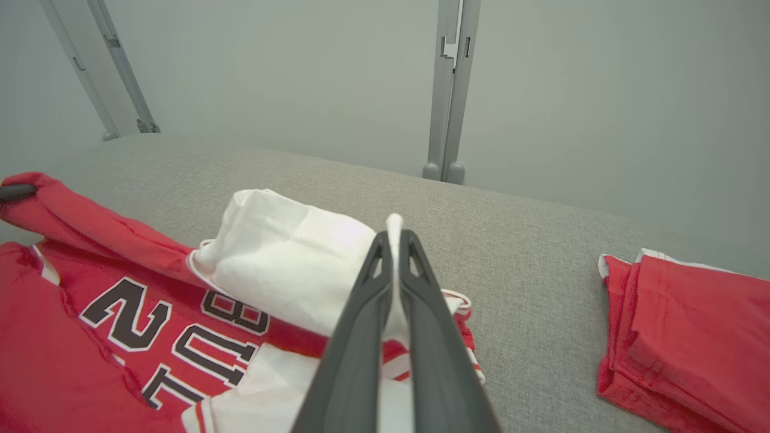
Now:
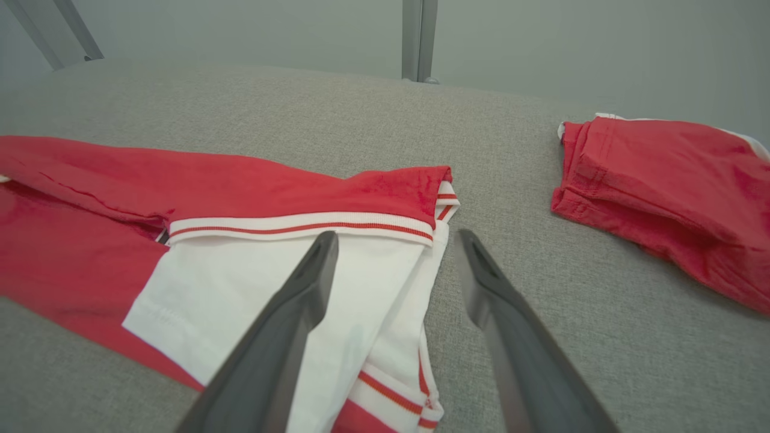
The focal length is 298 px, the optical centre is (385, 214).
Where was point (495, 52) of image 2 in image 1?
[523, 142]
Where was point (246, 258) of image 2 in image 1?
out of view
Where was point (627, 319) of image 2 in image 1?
out of view
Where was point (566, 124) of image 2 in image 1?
[609, 260]
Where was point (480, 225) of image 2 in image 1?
[511, 410]
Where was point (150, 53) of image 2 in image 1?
[194, 123]
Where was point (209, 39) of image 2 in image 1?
[248, 116]
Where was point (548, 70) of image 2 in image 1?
[579, 162]
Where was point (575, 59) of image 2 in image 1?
[608, 153]
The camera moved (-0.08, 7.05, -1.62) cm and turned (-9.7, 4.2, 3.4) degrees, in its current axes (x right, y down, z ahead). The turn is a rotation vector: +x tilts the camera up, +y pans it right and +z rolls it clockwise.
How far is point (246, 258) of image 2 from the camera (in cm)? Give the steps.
Same point in image 1: out of view, so can't triangulate
Depth ≈ 16.9 cm
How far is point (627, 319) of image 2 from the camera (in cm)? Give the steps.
Same point in image 1: out of view, so can't triangulate
Depth ≈ 16.3 cm
